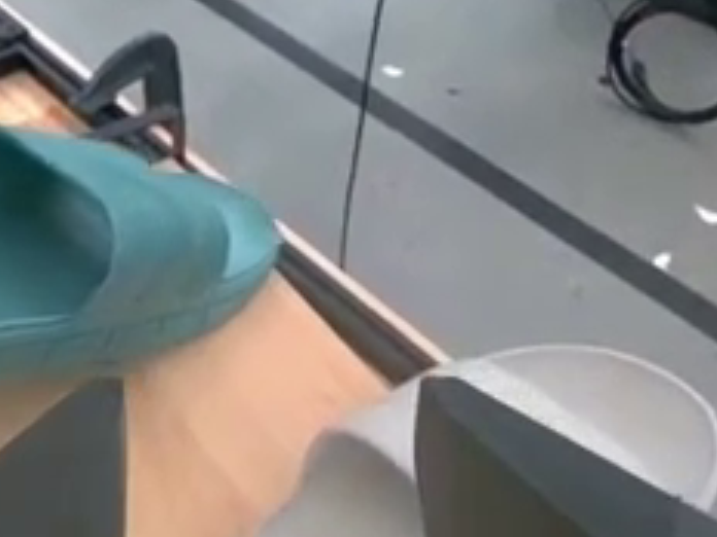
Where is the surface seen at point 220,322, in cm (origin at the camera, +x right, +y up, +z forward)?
(-5.9, -2.3, 42.3)

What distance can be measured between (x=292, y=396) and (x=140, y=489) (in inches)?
2.87

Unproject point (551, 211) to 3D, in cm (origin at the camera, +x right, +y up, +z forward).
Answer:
(35.1, 10.8, 196.6)

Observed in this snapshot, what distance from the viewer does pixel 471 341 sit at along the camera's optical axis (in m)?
1.732

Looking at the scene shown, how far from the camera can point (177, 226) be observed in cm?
38.0

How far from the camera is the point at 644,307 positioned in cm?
181.6

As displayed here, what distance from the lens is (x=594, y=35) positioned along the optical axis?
237.5cm

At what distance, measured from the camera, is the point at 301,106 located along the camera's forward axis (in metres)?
2.138

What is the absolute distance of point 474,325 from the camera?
1.760 m

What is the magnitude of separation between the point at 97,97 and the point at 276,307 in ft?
1.216

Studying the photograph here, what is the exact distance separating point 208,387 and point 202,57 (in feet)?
6.345

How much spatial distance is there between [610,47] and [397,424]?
198.0cm

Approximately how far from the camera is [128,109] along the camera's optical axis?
0.753 m

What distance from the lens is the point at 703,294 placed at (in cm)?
184.5

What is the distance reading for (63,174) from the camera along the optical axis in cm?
37.4

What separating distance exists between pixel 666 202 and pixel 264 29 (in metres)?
0.959

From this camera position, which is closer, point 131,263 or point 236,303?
point 131,263

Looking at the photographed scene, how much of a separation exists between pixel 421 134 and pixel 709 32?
2.470 ft

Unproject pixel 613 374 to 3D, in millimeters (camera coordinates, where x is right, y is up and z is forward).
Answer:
(91, -39, 389)
